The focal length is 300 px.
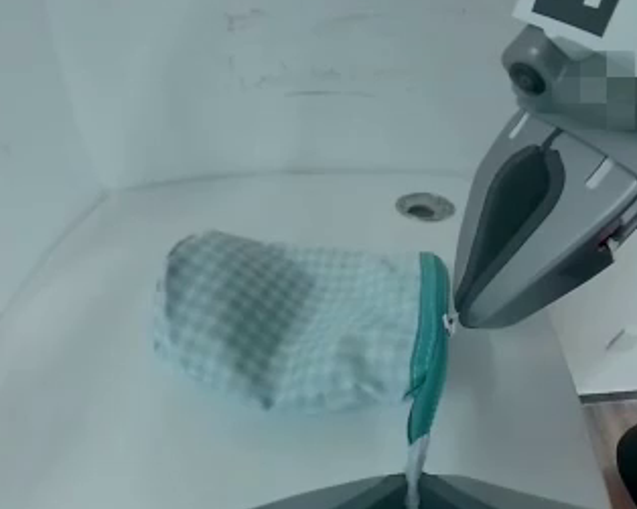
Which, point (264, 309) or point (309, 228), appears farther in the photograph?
point (309, 228)

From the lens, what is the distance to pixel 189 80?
43.5 cm

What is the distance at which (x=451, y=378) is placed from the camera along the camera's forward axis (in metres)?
0.176

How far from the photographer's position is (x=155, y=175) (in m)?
0.539

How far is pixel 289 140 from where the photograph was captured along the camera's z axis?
0.459m

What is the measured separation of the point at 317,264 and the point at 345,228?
87mm

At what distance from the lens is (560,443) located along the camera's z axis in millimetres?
120

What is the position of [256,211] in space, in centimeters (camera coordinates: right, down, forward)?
(-7.5, -5.2, 39.4)

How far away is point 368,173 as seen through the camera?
445 millimetres

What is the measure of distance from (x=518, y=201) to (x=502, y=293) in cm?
5.5

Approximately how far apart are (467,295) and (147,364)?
243mm

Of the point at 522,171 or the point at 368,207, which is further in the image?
the point at 368,207

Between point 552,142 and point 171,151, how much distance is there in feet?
1.747

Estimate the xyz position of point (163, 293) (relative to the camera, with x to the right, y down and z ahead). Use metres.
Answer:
(-0.099, 0.021, 0.197)

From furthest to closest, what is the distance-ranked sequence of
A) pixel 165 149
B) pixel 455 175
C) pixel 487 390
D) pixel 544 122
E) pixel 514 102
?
pixel 165 149 → pixel 455 175 → pixel 514 102 → pixel 487 390 → pixel 544 122

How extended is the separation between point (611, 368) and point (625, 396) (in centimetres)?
26.3

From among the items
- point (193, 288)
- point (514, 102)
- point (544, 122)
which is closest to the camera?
point (544, 122)

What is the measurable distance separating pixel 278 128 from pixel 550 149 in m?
0.396

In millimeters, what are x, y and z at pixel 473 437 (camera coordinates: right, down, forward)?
(86, 106, 141)

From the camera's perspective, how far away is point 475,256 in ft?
0.482

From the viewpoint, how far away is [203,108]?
1.502 ft

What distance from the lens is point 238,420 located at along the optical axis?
182mm

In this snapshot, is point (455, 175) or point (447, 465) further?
point (455, 175)
